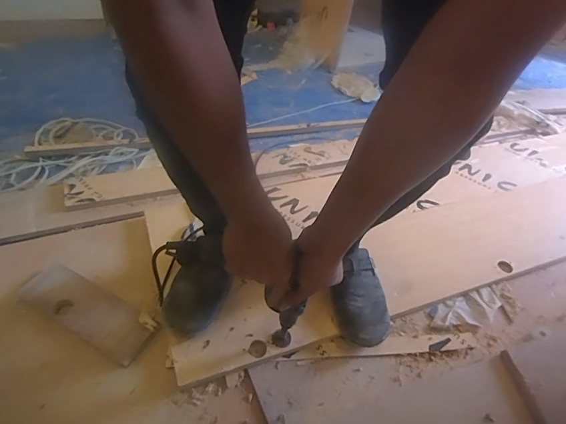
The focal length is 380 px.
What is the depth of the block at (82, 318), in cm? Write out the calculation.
Opposite edges: (31, 278), (143, 348)
Physical size: about 25.4 cm
Size in the image = sqrt((143 - 31)^2 + (348 - 278)^2) = 132 px
Distance from the camera = focal length * physical size / size in the image = 380 * 25.4 / 132 = 73.1 cm
